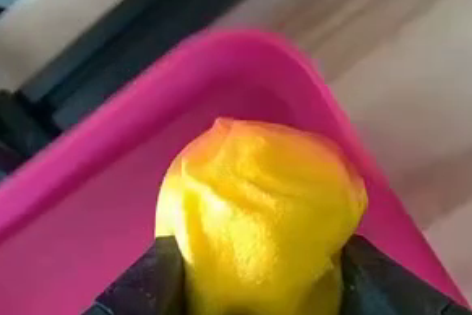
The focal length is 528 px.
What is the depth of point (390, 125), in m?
0.17
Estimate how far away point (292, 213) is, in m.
0.09
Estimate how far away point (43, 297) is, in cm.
19.2
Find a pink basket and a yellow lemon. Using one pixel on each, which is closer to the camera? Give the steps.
Pink basket: at (15, 284), depth ≈ 19.2 cm
Yellow lemon: at (260, 250), depth ≈ 8.9 cm
Depths: 8.9 < 19.2
Closer: yellow lemon
